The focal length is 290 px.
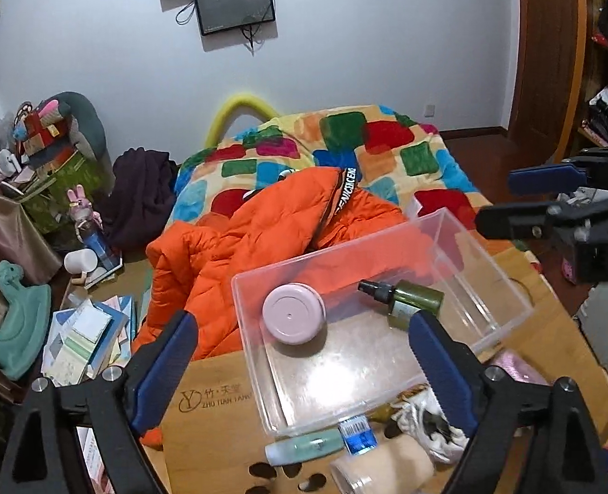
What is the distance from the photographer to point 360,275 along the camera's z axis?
0.338m

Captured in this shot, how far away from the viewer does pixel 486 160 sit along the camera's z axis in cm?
173.3

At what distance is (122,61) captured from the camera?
1119 mm

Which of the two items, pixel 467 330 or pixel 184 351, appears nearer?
pixel 184 351

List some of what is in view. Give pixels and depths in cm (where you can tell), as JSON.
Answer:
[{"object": "clear plastic bin", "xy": [484, 255]}, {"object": "white cloth", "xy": [426, 421], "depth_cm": 18.3}, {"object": "cream jar", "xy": [379, 472], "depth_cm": 15.8}, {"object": "mint tube", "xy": [304, 446], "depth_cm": 21.6}, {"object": "wooden table", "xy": [209, 439], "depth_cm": 23.5}, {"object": "orange jacket", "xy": [256, 251], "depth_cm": 36.9}]

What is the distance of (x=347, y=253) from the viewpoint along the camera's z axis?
0.303 m

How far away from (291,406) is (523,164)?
7.591 ft

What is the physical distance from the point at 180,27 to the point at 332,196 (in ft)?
4.804

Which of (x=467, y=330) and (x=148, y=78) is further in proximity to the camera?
(x=148, y=78)

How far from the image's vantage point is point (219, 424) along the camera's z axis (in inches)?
9.68

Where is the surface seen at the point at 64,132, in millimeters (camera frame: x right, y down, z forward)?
(-1351, -625, 1118)

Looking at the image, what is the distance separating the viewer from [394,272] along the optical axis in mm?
349

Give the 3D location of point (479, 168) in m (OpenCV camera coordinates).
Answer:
(1.208, -0.528, 1.672)

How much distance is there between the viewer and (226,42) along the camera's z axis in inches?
48.87

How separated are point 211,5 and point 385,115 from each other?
1.081 m

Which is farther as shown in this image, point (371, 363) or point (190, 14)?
point (190, 14)

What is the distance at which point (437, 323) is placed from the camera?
97 millimetres

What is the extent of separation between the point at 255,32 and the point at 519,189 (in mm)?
1611
